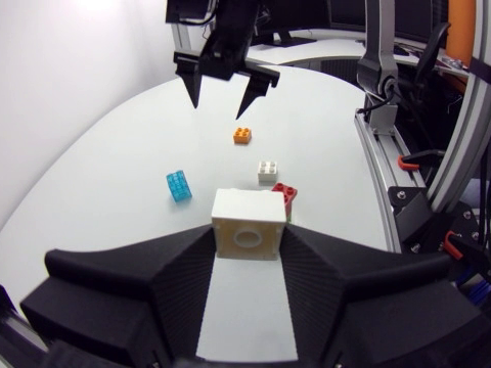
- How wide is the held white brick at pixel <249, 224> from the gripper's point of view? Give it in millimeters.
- 30 mm
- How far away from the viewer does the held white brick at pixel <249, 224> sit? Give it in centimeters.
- 9.4 cm
